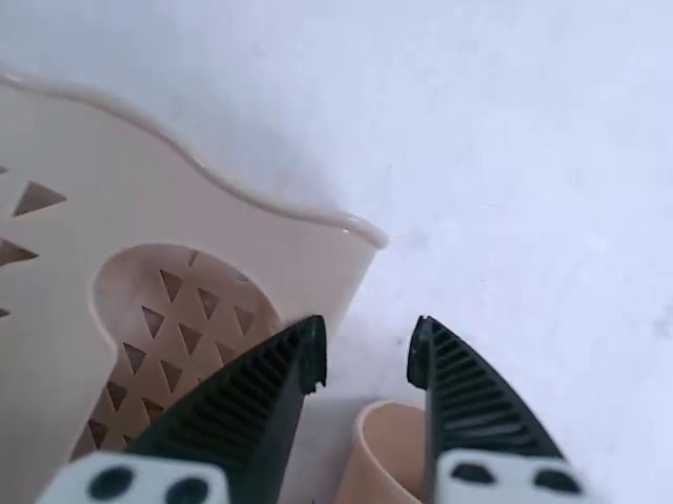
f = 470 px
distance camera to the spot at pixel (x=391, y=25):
19.5 cm
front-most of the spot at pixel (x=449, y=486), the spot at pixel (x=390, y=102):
the spot at pixel (x=449, y=486)
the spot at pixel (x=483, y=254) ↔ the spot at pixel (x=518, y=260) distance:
1.6 cm
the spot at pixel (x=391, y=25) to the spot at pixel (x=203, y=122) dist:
8.6 cm
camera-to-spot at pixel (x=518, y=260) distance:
20.5 cm
